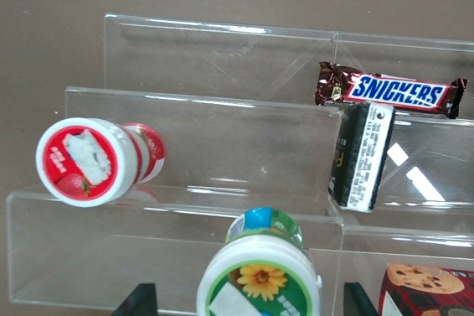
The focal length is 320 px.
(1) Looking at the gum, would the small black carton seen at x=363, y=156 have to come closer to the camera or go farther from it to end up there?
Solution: closer
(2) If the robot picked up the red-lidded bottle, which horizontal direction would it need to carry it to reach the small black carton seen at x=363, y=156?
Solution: right
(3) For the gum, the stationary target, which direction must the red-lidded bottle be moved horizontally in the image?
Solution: right
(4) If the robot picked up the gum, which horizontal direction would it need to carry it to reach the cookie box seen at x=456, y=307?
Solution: right
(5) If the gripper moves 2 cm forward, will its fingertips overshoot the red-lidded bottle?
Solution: no
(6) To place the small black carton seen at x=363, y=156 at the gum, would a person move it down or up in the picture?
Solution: down
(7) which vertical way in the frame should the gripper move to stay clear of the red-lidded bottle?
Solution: down
